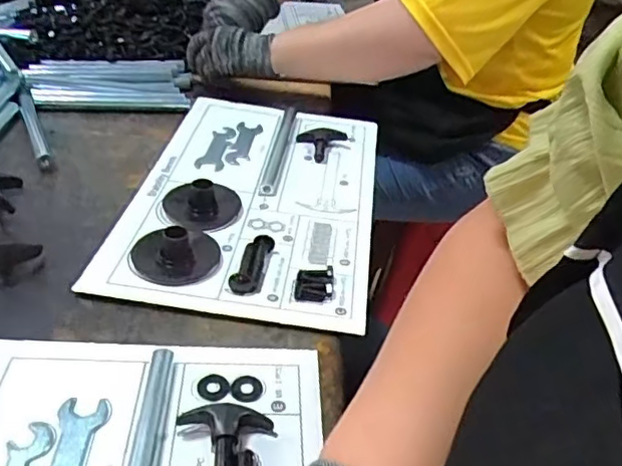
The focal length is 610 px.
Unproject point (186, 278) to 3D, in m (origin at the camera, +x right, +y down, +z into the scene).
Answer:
(-0.101, 0.037, 0.492)

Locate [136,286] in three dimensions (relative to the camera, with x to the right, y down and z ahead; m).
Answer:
(-0.137, 0.042, 0.479)

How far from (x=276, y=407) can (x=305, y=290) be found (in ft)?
0.380

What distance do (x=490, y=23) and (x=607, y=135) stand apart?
0.554 metres

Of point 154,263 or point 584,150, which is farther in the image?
point 154,263

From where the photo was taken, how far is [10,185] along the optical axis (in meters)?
0.575

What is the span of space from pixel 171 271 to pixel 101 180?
161 millimetres

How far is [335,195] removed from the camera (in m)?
0.623

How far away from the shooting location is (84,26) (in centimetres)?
80.6

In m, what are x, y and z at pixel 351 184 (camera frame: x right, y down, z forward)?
(0.043, -0.051, 0.641)

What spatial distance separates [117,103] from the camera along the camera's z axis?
73.2 cm

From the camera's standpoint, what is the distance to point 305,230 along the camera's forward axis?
57.1 centimetres

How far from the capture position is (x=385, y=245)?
1110 millimetres

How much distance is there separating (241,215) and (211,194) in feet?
0.115

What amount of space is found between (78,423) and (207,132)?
409 millimetres

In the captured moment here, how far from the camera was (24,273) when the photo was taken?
49.0 cm

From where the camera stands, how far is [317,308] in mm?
481

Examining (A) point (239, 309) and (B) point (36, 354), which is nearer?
(B) point (36, 354)

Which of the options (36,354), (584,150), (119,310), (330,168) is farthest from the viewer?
(330,168)

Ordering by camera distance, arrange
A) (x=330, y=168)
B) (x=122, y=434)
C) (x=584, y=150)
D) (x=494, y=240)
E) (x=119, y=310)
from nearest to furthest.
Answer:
(x=584, y=150) < (x=494, y=240) < (x=122, y=434) < (x=119, y=310) < (x=330, y=168)

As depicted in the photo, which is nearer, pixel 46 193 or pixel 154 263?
pixel 154 263

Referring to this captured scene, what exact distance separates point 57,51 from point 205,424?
600 mm

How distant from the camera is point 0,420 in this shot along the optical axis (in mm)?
371
